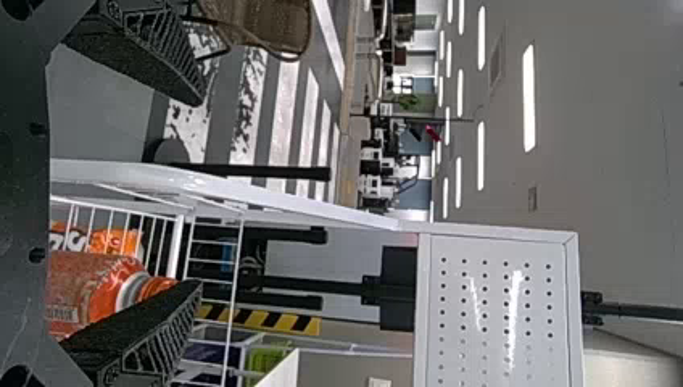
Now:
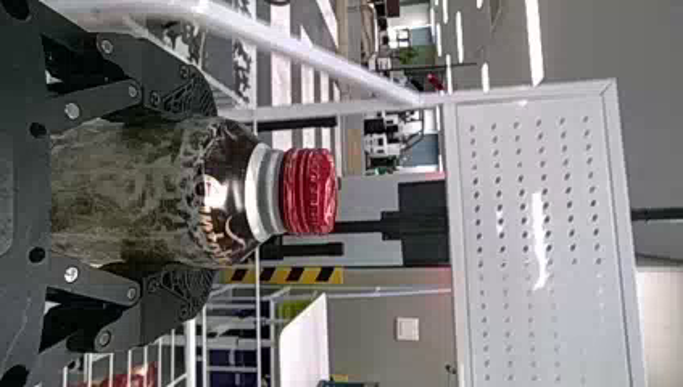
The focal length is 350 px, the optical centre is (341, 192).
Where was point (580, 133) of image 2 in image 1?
[543, 277]
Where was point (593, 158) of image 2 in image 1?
[553, 305]
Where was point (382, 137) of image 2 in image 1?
[376, 179]
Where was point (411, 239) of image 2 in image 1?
[389, 306]
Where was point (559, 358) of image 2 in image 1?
out of view
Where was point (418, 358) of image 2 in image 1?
out of view
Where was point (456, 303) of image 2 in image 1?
out of view
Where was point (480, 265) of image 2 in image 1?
out of view
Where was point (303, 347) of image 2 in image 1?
out of view
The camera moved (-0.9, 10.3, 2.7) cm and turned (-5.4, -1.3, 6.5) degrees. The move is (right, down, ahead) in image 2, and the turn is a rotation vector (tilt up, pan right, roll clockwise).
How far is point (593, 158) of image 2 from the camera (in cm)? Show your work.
Same point in image 1: (553, 305)
Lens distortion: small
Without the rotation = (553, 305) rotated by (5.4, 1.3, -6.5) degrees = (569, 246)
Disparity in y = 246 - 158 = 88 px
Pixels from centre = 246 - 192 = 54 px
Depth = (focal length * move down - pixels from centre * move ahead) / disparity = (350 * 10.3 - 54 * 2.7) / 88 = (3605 - 145.8) / 88 = 3459.2 / 88 = 39.3 cm
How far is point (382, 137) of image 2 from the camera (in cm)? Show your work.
Same point in image 1: (376, 179)
Lens distortion: small
Without the rotation = (376, 179) rotated by (5.4, 1.3, -6.5) degrees = (381, 141)
Disparity in y = 141 - 137 = 4 px, too small to triangulate
Depth ≈ 918.9 cm
